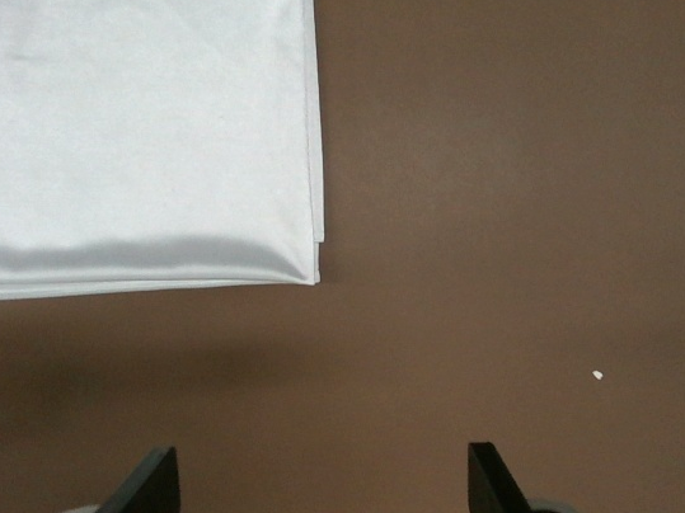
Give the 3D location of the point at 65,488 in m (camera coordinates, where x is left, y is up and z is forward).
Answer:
(0.270, -0.227, 0.477)

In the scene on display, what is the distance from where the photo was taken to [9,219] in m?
0.453

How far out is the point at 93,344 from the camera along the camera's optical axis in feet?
1.533

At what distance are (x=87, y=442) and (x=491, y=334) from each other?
1.334 feet

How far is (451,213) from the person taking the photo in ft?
1.530

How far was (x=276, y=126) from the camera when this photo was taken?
0.453m

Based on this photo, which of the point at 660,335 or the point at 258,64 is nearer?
the point at 258,64

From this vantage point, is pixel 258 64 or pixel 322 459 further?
pixel 322 459

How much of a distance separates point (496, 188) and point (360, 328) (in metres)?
0.186

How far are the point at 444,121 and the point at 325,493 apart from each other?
381 mm

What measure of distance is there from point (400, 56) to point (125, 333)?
36.5cm

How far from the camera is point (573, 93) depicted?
1.510 feet

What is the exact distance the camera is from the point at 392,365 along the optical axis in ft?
1.560

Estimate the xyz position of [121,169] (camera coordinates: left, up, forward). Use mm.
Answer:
(200, 79, 453)

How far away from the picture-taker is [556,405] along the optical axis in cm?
48.2

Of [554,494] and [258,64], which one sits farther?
[554,494]

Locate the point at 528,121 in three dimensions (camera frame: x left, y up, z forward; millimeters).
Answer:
(-175, 128, 461)

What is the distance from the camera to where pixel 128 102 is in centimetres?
45.0

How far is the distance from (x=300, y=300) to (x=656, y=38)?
41.8 cm

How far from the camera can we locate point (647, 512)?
49.3 cm

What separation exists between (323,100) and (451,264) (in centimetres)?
19.5
